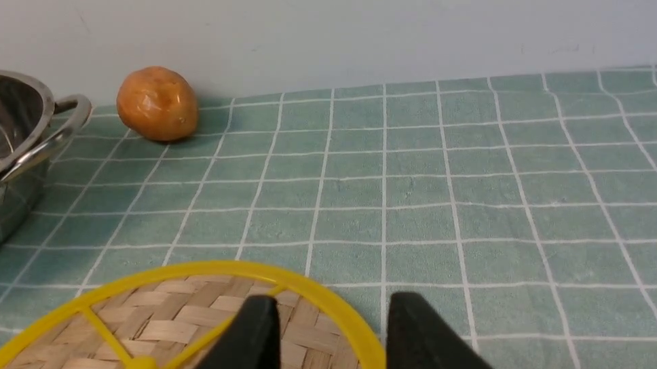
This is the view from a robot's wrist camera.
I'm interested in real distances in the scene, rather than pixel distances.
What distance is there between the point at (422, 159) and the point at (227, 49)?
=> Straight line: 21.5 centimetres.
What's the depth of the point at (361, 42) in this frame?
=> 53.4 centimetres from the camera.
With the point at (653, 289) as zero, what's the depth of the point at (227, 49)?
=> By about 23.1 centimetres.
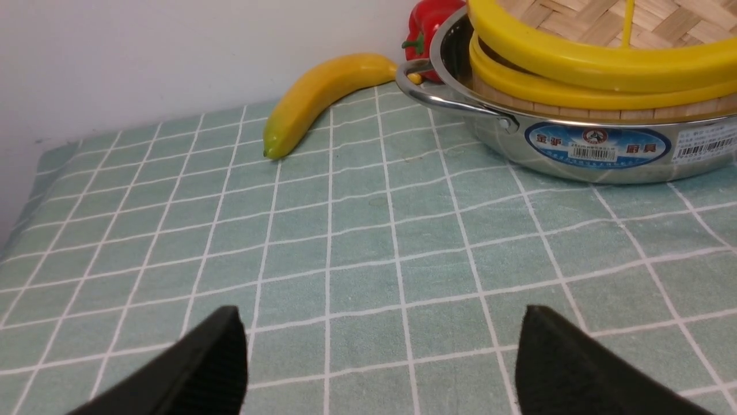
What distance is there between the point at (445, 161) and the point at (669, 199)?
=> Straight line: 15.4 centimetres.
What's the depth of the point at (445, 161) in this frame?
=> 40.7 centimetres from the camera.
With the point at (669, 199) as zero, what's the depth of the point at (202, 216)?
=> By about 8.5 centimetres.
